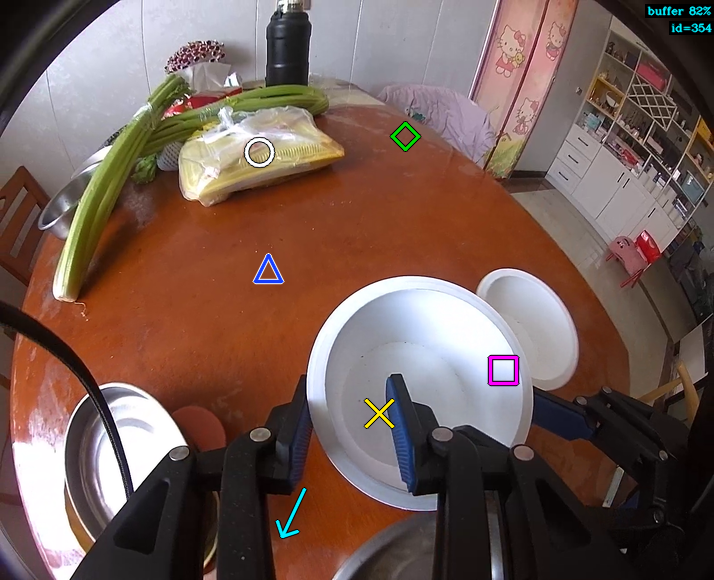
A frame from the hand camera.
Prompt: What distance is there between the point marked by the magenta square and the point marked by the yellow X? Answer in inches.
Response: 3

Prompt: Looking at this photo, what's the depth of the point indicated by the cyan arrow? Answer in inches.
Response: 5

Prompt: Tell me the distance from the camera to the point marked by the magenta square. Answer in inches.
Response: 5

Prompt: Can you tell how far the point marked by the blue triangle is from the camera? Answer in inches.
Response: 10

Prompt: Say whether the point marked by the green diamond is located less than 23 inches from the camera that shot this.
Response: Yes.

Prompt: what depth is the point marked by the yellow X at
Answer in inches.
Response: 6

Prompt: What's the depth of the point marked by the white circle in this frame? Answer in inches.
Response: 11

